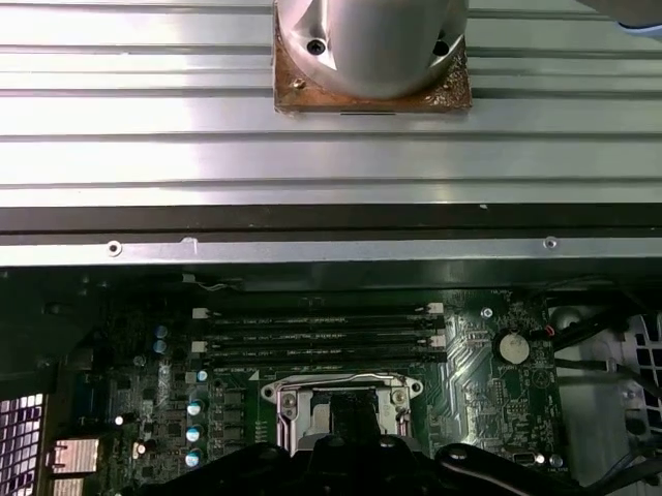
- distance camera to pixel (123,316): 0.27 m
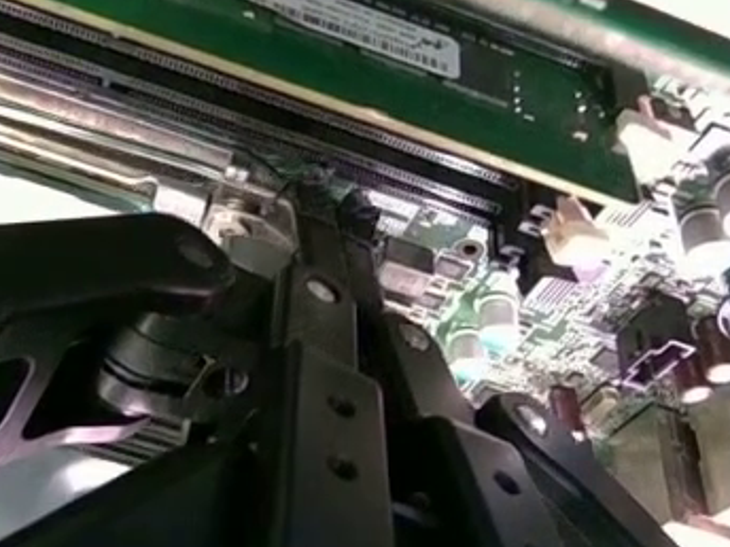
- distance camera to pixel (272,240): 0.14 m
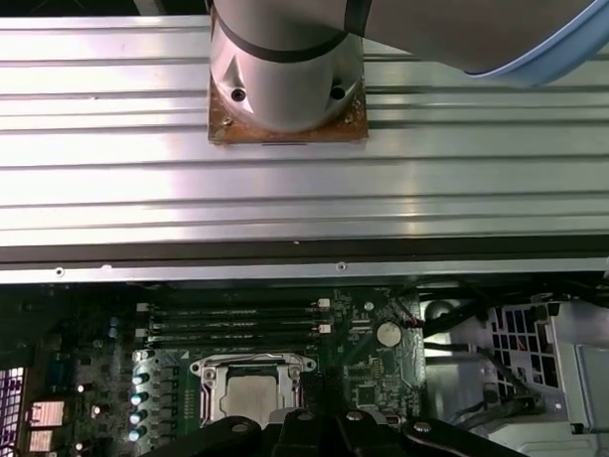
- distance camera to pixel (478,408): 0.33 m
